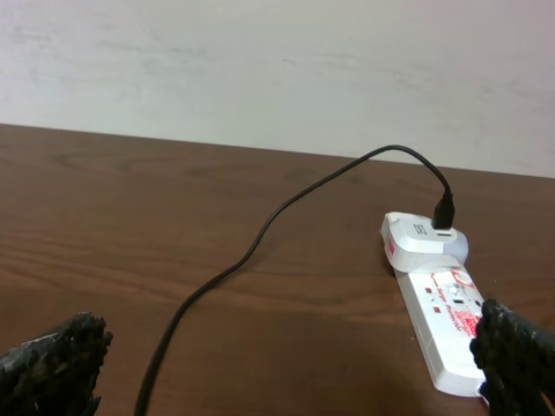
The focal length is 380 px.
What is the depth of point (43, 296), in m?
0.318
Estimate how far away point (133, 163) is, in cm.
54.2
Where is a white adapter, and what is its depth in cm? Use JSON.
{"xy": [424, 250], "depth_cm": 32.7}
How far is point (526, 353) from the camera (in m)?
0.074
